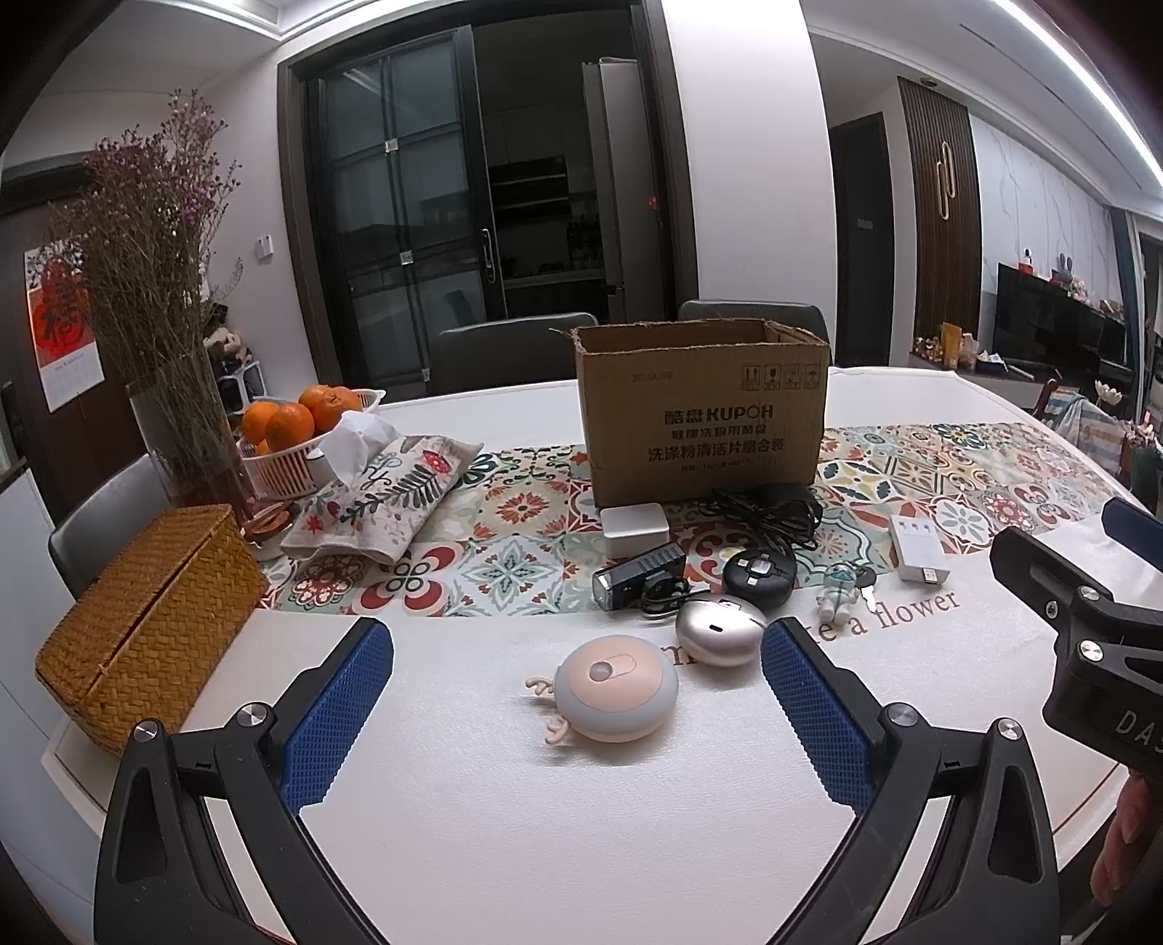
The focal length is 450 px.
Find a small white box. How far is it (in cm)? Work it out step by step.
Pixel: (632, 529)
Edges: (603, 535), (668, 524)
Span in pixels = sqrt((668 - 603)^2 + (535 - 524)^2) = 66 px
Real span: about 5.4 cm
Distance = focal length * real span / span in pixels = 450 * 5.4 / 66 = 36.8 cm
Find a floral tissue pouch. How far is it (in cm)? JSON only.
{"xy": [373, 516], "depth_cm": 36.3}
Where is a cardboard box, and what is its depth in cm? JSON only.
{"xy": [688, 408], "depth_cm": 37.0}
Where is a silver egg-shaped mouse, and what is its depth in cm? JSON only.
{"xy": [717, 628], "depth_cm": 25.4}
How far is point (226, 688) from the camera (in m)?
0.26
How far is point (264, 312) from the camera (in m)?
1.46
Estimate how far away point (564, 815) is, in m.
0.19
